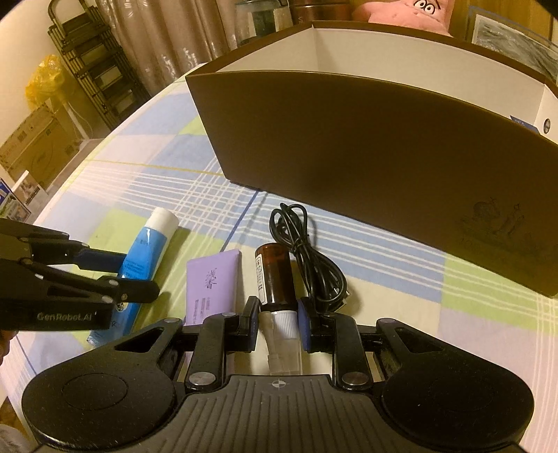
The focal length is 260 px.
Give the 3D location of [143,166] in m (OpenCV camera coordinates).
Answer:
(-0.187, -0.104, 0.316)

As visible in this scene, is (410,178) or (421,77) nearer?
(410,178)

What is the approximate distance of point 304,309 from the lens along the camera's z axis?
0.115m

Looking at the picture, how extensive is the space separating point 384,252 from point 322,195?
6.7 centimetres

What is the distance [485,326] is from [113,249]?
0.341m

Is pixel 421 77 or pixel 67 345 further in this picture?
pixel 421 77

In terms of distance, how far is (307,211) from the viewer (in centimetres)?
22.1

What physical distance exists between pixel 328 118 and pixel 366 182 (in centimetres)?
5.1

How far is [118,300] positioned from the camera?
0.149 meters

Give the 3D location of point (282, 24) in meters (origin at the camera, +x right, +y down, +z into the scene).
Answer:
(0.007, -0.427, 0.381)

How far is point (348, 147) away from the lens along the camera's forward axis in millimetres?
152

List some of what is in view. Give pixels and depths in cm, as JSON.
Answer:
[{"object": "amber bottle", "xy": [276, 275], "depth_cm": 14.7}]

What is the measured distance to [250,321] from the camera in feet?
0.344

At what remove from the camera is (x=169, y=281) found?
206 millimetres

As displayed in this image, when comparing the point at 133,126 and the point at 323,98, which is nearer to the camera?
the point at 323,98

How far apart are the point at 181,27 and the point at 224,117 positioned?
1701mm

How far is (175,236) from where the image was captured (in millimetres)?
233

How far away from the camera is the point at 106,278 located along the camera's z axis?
0.481ft
